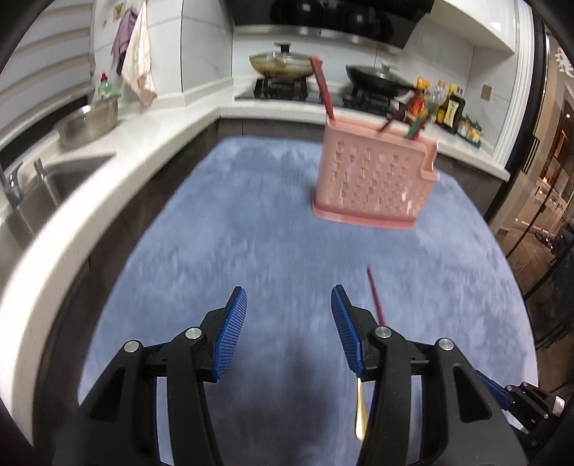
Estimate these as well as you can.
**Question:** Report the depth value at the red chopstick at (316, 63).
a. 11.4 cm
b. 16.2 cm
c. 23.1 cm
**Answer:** c

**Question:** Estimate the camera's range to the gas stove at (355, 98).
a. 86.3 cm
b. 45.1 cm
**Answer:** a

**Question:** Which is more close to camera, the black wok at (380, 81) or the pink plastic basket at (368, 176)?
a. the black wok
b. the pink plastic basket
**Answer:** b

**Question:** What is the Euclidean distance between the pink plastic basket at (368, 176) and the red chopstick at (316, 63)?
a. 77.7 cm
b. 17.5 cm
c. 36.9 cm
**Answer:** b

